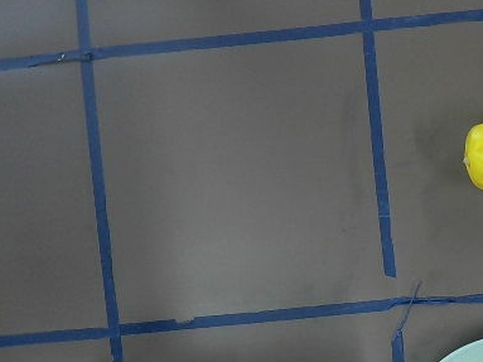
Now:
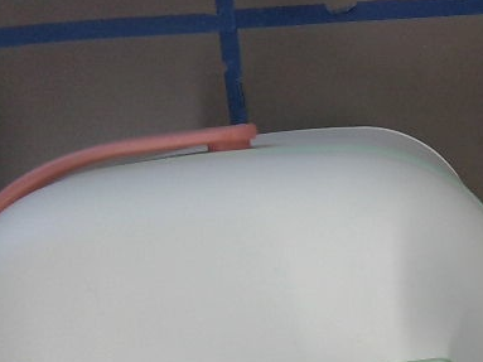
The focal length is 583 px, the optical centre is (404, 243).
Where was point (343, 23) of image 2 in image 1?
[186, 330]
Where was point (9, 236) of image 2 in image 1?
out of view
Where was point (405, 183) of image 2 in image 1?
out of view
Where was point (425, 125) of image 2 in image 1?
out of view
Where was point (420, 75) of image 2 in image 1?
[236, 359]
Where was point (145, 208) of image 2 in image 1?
out of view
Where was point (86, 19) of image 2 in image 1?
[27, 333]
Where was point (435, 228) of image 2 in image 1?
out of view
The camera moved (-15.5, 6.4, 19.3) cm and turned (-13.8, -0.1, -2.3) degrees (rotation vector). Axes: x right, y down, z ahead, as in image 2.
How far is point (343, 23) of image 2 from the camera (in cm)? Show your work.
Match in image 1: (186, 330)
Lens distortion: small
With the camera's turn undone = (186, 330) rotated by (13.8, 0.1, 2.3) degrees = (188, 180)
Shift in y = 180 − 23 = 157 px
Pixels from centre = 180 − 243 = -63 px
Depth = (focal length × move down − pixels from centre × move ahead) / shift = (583 × 6.4 − (-63) × 19.3) / 157 = (3731.2 − (-1215.9)) / 157 = 4947.1 / 157 = 31.5 cm
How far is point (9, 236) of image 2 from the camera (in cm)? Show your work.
Match in image 1: out of view, so can't triangulate
Estimated depth ≈ 16.9 cm
